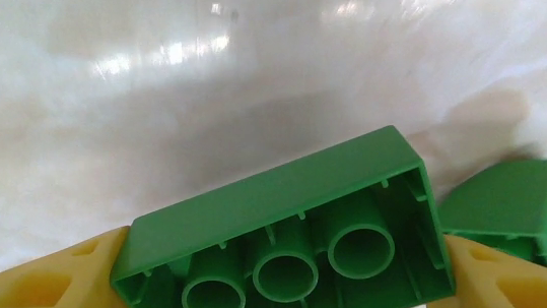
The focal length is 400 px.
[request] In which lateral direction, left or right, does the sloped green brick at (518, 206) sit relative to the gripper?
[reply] My answer: right.
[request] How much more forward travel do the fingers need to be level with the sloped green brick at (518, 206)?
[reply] 15 mm in the pointing direction.
